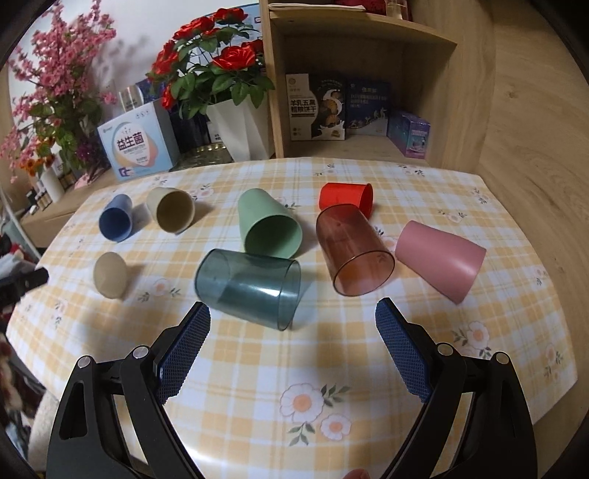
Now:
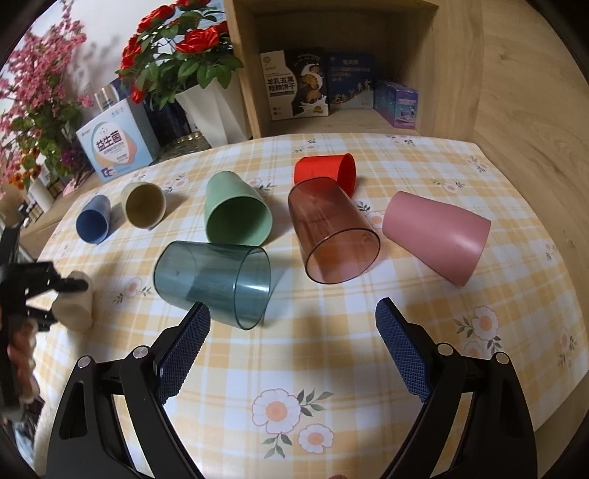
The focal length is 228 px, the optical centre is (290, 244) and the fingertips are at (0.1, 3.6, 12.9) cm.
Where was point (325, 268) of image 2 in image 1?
[346, 282]
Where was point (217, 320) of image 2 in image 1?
[250, 322]
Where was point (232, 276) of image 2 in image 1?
[265, 284]
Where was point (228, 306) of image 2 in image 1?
[260, 310]
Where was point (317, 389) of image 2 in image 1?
[337, 384]
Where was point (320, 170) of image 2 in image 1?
[344, 197]
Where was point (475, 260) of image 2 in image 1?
[471, 282]
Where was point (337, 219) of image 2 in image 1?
[359, 241]
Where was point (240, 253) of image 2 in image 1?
[272, 264]
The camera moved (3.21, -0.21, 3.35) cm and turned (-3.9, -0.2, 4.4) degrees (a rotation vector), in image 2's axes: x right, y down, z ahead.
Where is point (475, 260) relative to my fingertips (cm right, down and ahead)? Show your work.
Match in image 1: (471, 282)
Lens distortion: too large to triangulate
Depth ≈ 14.3 cm
Right of the camera ≈ 15.4 cm
Down from the camera ≈ 1.3 cm
From the fingertips = (right, down, depth) − fingertips = (15.4, 1.3, 14.3) − (0.1, 3.6, 12.9) = (15.3, -2.3, 1.4) cm
Between the fingers? no
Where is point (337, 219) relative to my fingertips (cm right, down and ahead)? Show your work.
Match in image 1: (359, 241)
Lens distortion: too large to triangulate
Depth ≈ 17.7 cm
Right of the camera = (x − centre x) × depth ÷ focal length = (337 − 290) × 17.7 ÷ 228 = 3.6 cm
Down from the camera = (y − centre y) × depth ÷ focal length = (219 − 244) × 17.7 ÷ 228 = -1.9 cm
From the fingertips = (right, down, depth) − fingertips = (3.6, -1.9, 17.7) − (0.1, 3.6, 12.9) = (3.5, -5.5, 4.8) cm
Between the fingers? no
